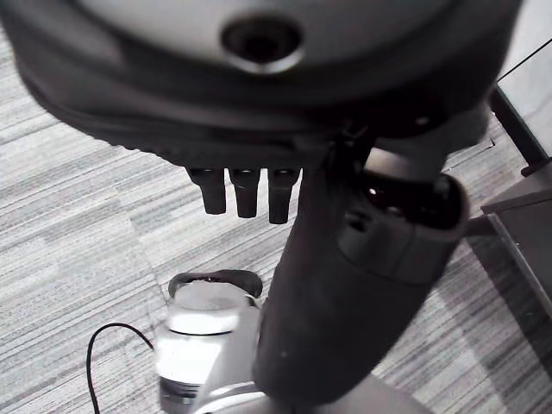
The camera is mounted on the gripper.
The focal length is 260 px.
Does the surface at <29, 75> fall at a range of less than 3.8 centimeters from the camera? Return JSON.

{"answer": false}

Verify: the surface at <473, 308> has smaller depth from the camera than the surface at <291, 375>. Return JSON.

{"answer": false}

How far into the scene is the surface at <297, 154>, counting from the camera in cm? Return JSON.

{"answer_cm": 6.7}

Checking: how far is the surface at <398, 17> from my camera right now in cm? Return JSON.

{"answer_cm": 3.9}

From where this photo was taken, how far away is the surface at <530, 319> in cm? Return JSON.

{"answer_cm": 68.2}

